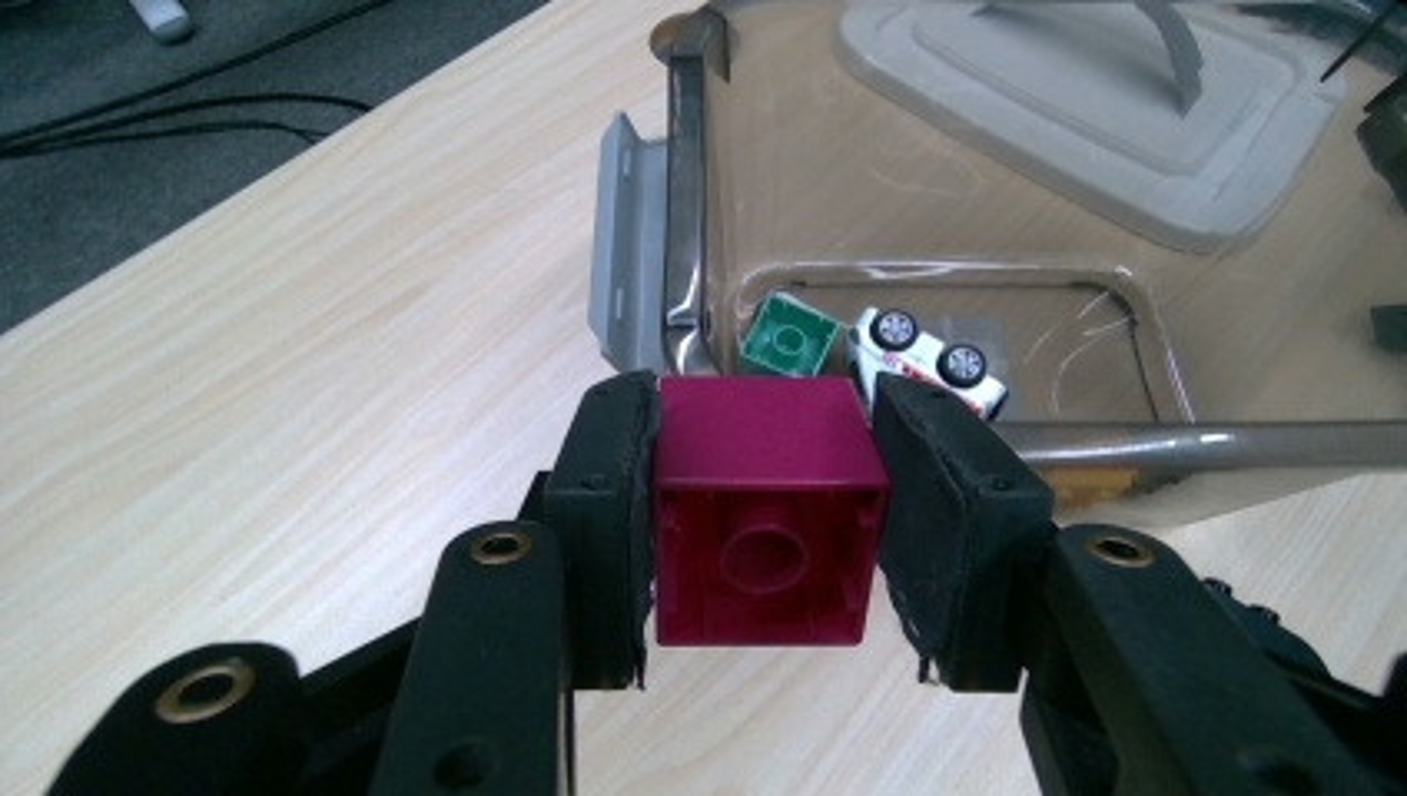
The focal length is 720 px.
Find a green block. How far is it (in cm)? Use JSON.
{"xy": [788, 339], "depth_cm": 30.0}
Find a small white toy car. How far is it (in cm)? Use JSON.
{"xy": [924, 353], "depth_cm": 26.7}
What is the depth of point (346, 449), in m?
0.301
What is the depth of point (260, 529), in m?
0.287
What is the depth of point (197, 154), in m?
1.203
